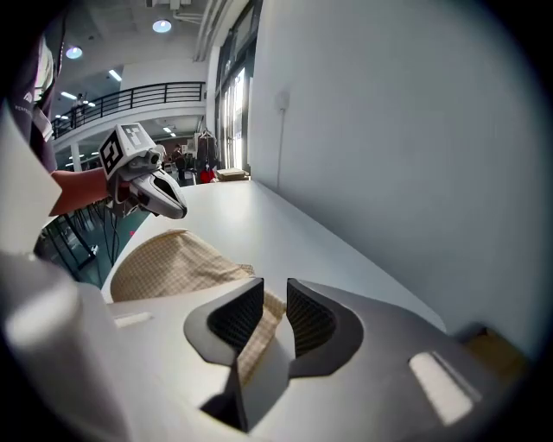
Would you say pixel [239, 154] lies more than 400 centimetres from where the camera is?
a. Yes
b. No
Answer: b. No
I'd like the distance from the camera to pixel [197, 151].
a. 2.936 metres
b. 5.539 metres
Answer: a. 2.936 metres
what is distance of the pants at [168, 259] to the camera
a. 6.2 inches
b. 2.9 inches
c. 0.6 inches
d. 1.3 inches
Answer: a. 6.2 inches
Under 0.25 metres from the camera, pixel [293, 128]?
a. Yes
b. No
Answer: b. No
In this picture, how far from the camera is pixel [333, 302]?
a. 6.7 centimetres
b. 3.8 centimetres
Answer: a. 6.7 centimetres
